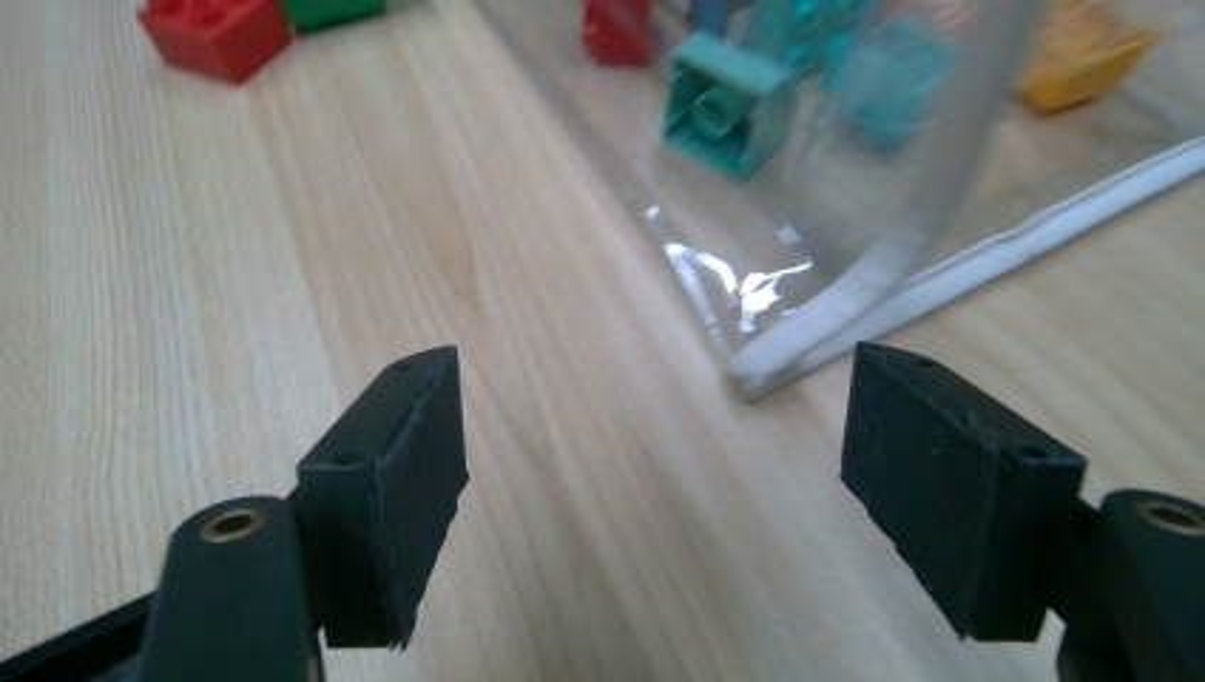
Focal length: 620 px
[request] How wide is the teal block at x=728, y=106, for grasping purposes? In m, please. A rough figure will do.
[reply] About 0.04 m
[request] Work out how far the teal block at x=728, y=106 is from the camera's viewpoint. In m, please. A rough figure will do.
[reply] About 0.18 m
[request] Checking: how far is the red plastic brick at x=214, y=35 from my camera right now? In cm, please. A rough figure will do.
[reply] About 20 cm
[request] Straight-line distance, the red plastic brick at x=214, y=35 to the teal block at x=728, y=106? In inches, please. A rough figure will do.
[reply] About 7 in
